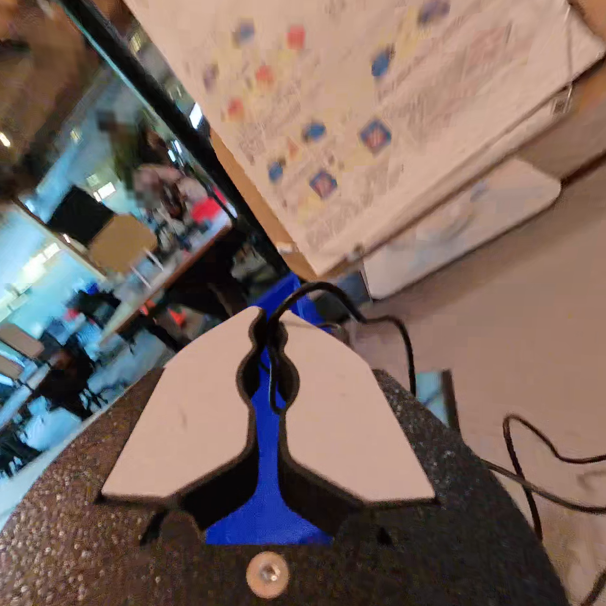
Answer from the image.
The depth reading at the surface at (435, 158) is 35.3 centimetres.
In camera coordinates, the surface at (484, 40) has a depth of 33.8 centimetres.
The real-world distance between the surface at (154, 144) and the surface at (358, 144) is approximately 310.2 centimetres.
